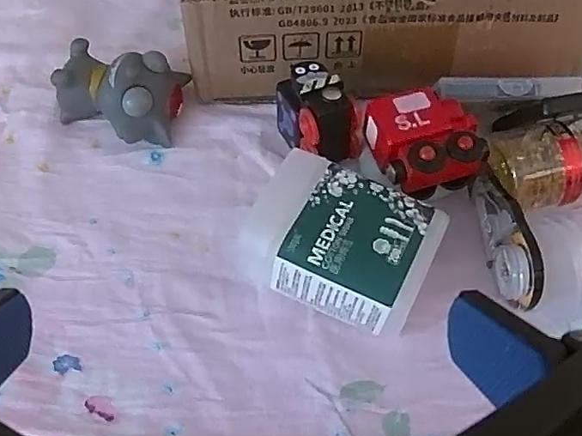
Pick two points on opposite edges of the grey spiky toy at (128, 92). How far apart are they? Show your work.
Real size: about 7.5 cm
Opposite edges: (54, 70), (181, 108)
Size in the image = sqrt((181 - 54)^2 + (108 - 70)^2) = 133 px
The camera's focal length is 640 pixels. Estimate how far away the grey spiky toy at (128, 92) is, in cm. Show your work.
Depth = focal length * real size / size in the image = 640 * 7.5 / 133 = 36.1 cm
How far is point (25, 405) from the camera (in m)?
0.26
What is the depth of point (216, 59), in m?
0.35
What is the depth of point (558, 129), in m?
0.30
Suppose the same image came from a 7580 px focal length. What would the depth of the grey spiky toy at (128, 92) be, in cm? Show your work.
Depth = focal length * real size / size in the image = 7580 * 7.5 / 133 = 427.4 cm
